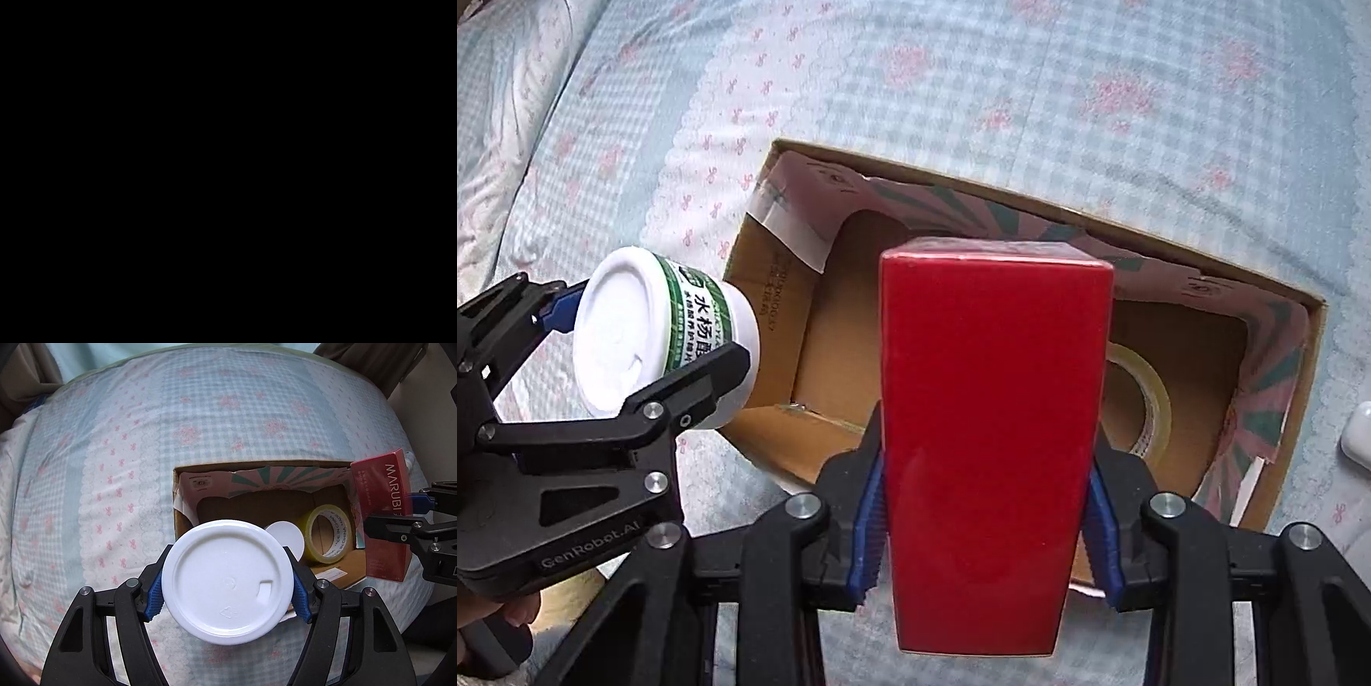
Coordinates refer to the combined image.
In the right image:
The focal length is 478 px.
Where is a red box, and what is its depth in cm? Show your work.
Pixel: (991, 439)
Endpoints: (882, 445), (1092, 451)
Apparent size = sqrt((1092 - 882)**2 + (451 - 445)**2) = 210 px
Real size ~ 4.0 cm
Depth = focal length * real size / apparent size = 478 * 4.0 / 210 = 9.1 cm
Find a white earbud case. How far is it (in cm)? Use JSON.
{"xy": [1370, 434], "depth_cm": 24.2}
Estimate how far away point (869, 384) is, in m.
0.324
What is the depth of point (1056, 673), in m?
0.272
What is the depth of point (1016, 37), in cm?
33.7
